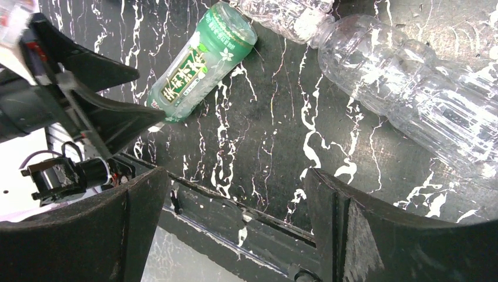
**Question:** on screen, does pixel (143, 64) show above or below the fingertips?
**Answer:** Above.

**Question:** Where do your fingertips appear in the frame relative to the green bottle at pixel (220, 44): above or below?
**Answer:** Below.

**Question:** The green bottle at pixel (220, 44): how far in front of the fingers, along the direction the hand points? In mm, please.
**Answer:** About 175 mm.

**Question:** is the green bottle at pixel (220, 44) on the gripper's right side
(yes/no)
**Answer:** No.

